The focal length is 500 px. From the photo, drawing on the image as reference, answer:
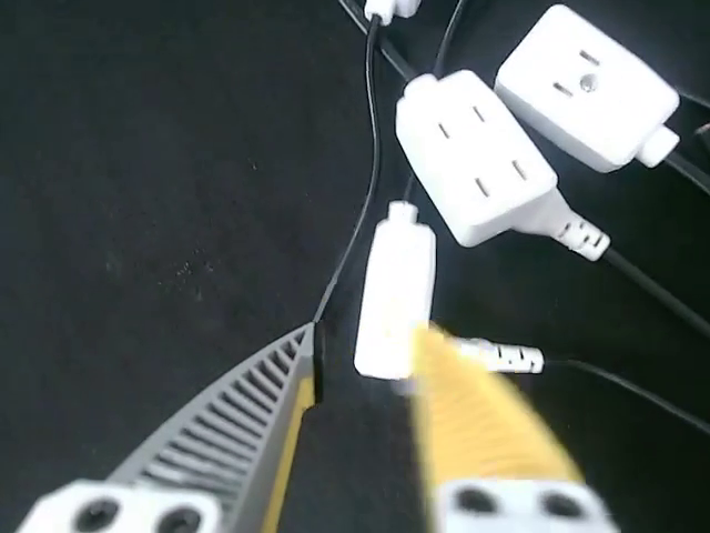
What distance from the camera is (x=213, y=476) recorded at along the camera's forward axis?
80 millimetres

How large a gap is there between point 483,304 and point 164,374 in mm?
123

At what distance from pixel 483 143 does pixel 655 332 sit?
8.9 cm

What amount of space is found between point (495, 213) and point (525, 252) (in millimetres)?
41

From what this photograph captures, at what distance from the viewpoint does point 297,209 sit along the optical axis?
18.8 cm

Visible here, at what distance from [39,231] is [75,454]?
91 mm

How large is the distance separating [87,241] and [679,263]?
216 millimetres

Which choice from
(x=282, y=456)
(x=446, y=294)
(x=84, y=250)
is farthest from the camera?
(x=84, y=250)

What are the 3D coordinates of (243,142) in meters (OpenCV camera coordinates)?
(-0.038, -0.044, 0.192)

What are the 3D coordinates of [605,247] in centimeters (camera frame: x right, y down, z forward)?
(8.5, -0.4, 16.4)

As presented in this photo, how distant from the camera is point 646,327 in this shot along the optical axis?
0.169 m

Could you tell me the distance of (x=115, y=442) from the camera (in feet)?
0.654

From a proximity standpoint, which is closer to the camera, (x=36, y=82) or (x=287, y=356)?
(x=287, y=356)

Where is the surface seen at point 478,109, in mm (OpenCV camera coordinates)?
(40, -44, 148)

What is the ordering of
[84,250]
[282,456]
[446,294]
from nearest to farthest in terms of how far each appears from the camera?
[282,456] < [446,294] < [84,250]

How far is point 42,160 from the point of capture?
0.675 ft

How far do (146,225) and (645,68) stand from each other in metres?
0.178

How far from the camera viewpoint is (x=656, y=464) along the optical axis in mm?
169

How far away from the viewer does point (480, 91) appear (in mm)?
149

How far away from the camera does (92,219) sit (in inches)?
7.94

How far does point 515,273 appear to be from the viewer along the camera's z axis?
0.577 feet

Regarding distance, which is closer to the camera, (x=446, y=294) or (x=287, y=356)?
(x=287, y=356)
